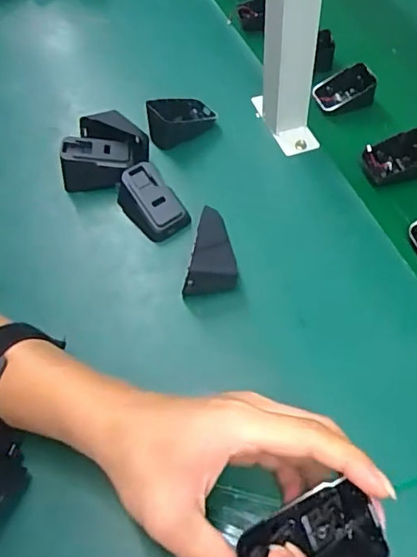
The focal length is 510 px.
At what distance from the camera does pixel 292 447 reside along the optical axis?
0.918 feet

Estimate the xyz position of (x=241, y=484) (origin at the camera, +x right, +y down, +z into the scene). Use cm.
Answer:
(2.6, 12.9, 36.8)

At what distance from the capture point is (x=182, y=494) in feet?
0.945

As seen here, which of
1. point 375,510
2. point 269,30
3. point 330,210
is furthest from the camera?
point 330,210

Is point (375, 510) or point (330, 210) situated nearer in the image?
point (375, 510)

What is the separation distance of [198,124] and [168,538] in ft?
1.222

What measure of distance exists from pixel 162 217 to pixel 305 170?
0.167 metres

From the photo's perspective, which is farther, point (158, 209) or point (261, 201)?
point (261, 201)

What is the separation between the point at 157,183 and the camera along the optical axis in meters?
0.476

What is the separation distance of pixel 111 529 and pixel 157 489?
9.1cm

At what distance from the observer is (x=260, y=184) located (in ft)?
1.721

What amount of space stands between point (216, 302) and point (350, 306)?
115mm

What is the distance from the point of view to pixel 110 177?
1.622ft

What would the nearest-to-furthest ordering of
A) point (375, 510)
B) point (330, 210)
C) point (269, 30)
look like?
point (375, 510) < point (269, 30) < point (330, 210)

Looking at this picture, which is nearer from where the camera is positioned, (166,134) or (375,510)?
(375,510)

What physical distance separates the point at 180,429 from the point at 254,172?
0.311 m

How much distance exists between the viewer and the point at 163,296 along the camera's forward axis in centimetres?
44.5

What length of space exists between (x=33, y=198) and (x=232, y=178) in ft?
0.622

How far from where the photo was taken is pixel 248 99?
0.573 m

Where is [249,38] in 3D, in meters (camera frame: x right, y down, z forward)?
(0.056, -0.334, 0.653)

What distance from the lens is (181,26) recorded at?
66.1 centimetres

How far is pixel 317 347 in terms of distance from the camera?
1.388 feet

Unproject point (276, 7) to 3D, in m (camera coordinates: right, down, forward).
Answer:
(0.061, -0.252, 0.428)
